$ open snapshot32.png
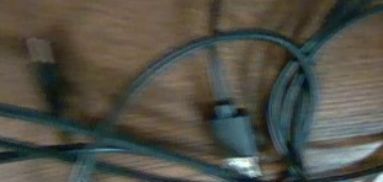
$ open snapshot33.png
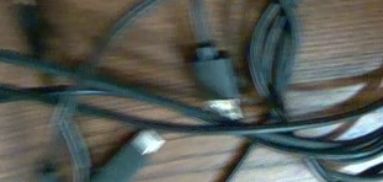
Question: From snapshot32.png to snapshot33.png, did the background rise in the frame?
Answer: Yes

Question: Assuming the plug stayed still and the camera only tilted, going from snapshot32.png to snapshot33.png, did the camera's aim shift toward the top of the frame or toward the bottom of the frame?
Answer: Toward the bottom of the frame

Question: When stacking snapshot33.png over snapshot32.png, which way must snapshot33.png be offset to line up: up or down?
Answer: Down

